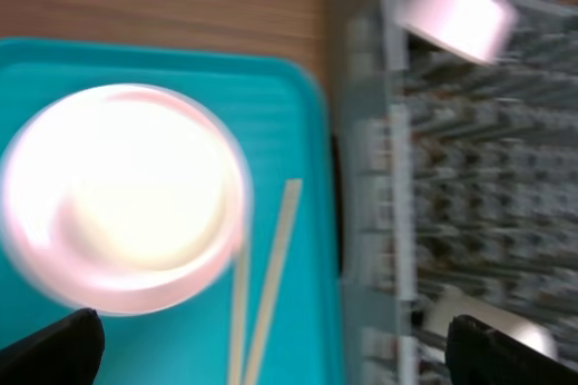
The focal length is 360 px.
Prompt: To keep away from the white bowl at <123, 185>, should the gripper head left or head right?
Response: Right

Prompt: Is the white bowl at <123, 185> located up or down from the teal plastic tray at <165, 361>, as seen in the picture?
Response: Up

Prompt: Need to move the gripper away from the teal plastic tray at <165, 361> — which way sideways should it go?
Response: Right

